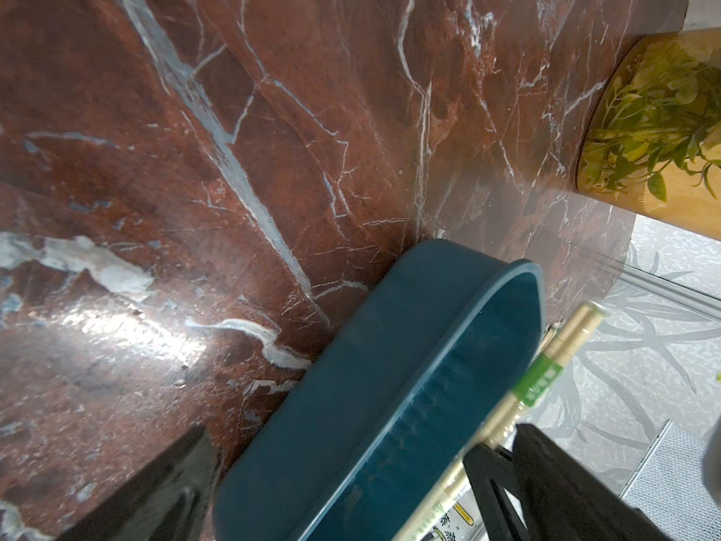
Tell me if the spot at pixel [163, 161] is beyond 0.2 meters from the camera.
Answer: No
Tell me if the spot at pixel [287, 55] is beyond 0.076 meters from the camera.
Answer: Yes
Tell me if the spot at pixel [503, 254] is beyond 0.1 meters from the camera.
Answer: Yes
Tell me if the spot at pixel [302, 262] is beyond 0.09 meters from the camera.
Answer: Yes
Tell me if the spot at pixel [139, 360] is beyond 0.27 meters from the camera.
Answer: No
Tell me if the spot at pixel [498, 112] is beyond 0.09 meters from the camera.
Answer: Yes
